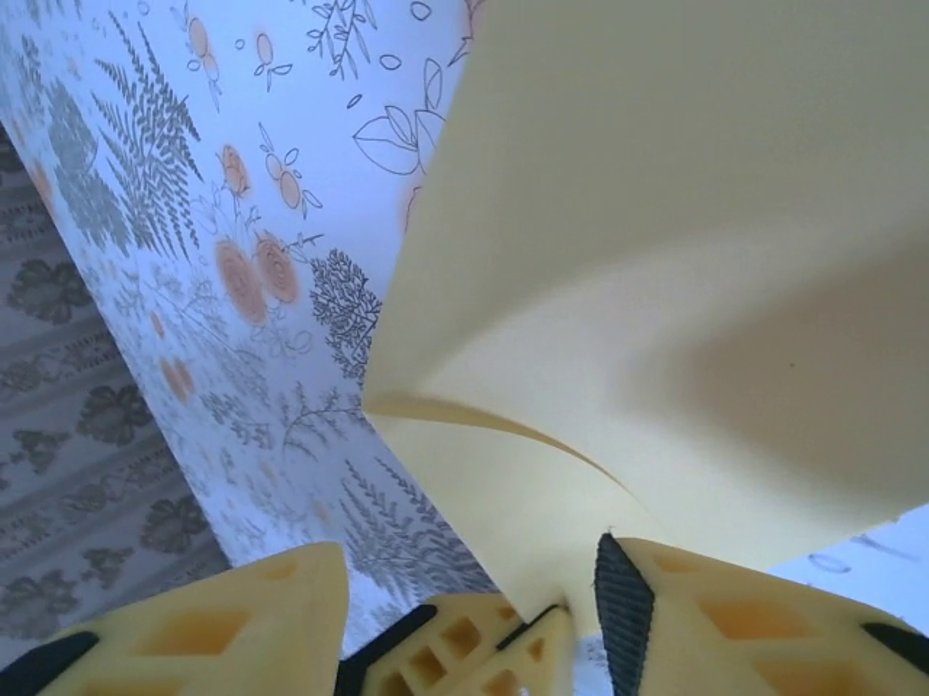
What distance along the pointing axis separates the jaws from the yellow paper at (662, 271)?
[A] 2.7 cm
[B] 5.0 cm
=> [A]
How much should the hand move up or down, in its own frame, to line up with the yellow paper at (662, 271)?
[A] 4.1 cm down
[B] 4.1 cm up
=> [B]
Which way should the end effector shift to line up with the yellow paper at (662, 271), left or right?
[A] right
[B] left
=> [A]
